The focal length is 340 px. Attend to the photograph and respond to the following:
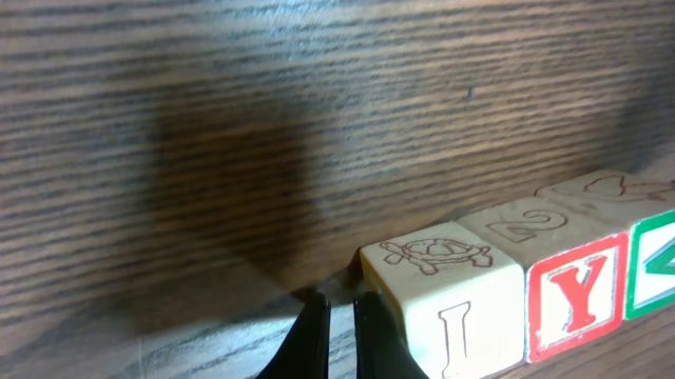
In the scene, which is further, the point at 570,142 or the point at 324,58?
the point at 570,142

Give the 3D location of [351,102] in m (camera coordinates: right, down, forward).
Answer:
(0.003, -0.022, 0.087)

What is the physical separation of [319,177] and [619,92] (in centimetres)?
9.9

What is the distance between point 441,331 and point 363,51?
6.8 cm

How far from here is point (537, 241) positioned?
84mm

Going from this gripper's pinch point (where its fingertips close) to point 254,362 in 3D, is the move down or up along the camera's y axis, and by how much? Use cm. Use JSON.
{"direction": "down", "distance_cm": 1.7}

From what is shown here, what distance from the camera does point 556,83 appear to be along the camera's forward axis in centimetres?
10.0

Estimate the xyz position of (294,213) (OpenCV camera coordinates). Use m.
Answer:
(-0.012, 0.006, 0.091)

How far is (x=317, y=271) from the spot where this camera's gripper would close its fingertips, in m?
0.012

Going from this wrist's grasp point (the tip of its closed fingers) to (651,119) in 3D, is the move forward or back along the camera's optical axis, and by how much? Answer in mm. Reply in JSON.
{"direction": "forward", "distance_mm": 18}

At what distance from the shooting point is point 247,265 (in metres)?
0.092

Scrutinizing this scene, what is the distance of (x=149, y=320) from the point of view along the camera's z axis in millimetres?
90

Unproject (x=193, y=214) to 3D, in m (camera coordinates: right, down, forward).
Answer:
(-0.036, 0.006, 0.085)

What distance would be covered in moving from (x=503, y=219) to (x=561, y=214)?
15mm

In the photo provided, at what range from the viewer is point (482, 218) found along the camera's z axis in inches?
3.99

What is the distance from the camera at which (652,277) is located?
8.7 cm

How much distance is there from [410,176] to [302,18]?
49 millimetres

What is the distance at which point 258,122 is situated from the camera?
3.27 inches

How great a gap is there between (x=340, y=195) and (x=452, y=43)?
0.050 metres

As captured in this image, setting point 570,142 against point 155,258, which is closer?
point 155,258

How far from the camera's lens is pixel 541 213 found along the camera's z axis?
3.79 inches

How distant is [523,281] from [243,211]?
0.069 m

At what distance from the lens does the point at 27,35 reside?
0.068 metres

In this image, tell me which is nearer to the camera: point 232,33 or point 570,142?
point 232,33

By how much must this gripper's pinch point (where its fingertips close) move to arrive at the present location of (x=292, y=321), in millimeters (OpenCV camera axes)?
(-13, 5, 5)
